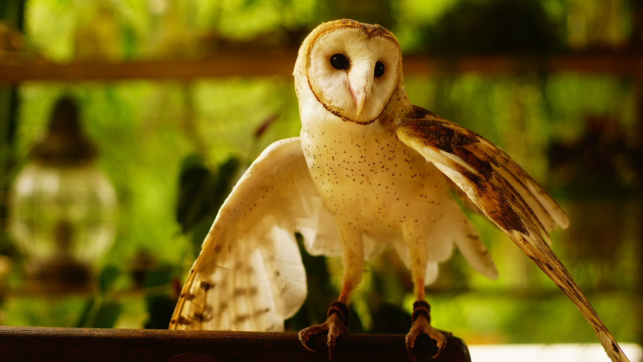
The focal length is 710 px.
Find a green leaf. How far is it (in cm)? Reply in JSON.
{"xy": [192, 191], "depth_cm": 89.1}
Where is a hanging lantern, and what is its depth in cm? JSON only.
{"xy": [63, 208], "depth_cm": 117.7}
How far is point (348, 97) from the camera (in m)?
0.581
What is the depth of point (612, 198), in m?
1.185
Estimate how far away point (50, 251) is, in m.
1.190
